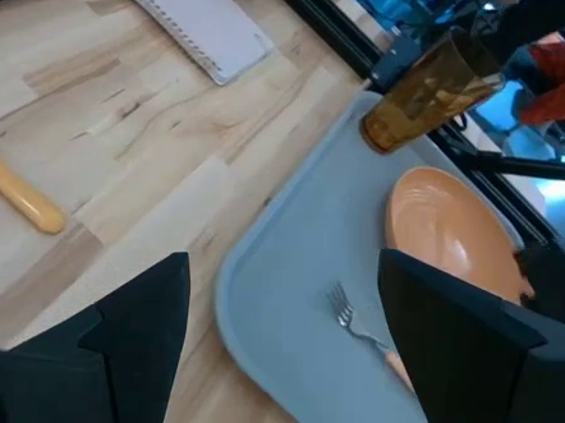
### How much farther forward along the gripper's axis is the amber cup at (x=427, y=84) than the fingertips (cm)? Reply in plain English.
The approach depth from the fingertips to the amber cup at (x=427, y=84) is about 40.0 centimetres.

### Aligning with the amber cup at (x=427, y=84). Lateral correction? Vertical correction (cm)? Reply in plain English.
To point right at the amber cup at (x=427, y=84), I need to shift 20.0 centimetres to the right and 1.5 centimetres up.

